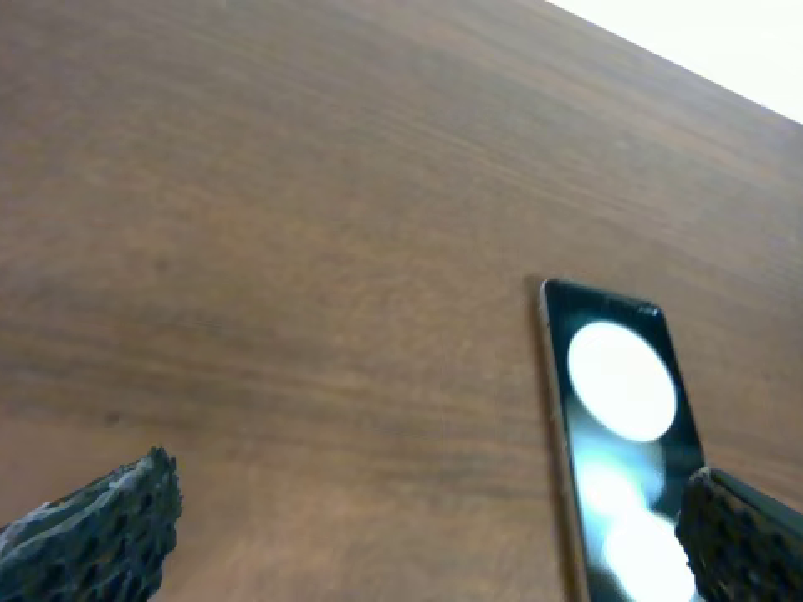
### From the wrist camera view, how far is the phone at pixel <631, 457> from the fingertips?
Approx. 153 millimeters.

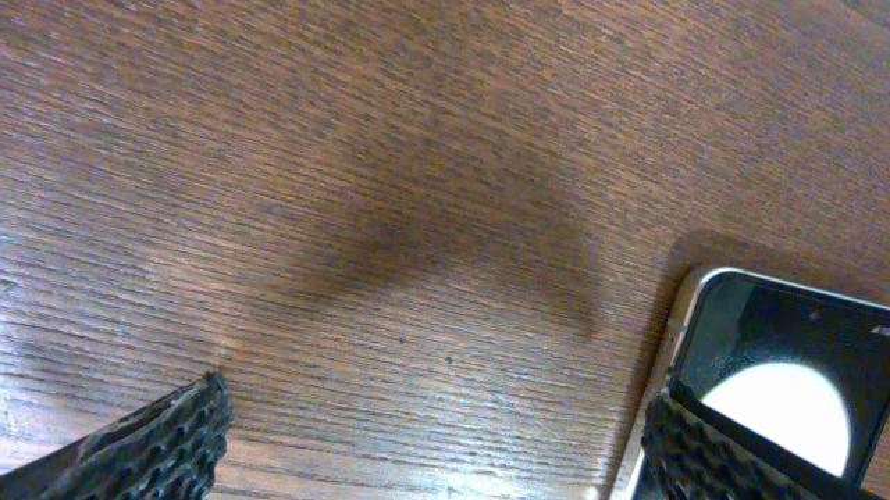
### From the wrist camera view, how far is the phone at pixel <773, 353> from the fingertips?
Approx. 93 millimeters.

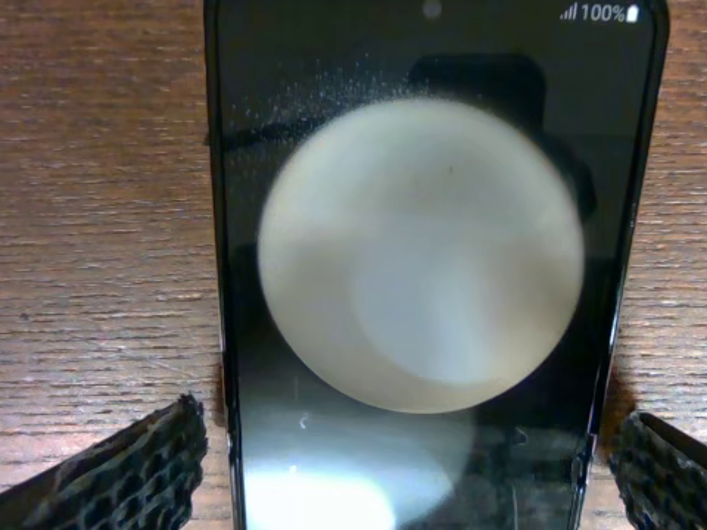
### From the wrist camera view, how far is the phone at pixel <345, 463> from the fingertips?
Approx. 16 millimeters.

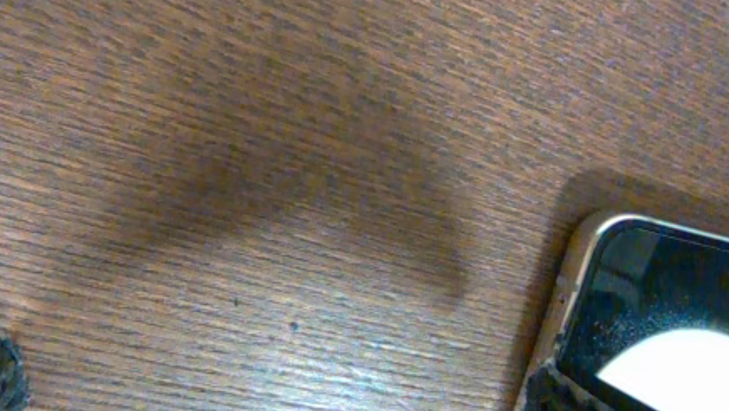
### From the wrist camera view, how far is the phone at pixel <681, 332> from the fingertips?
Approx. 93 millimeters.

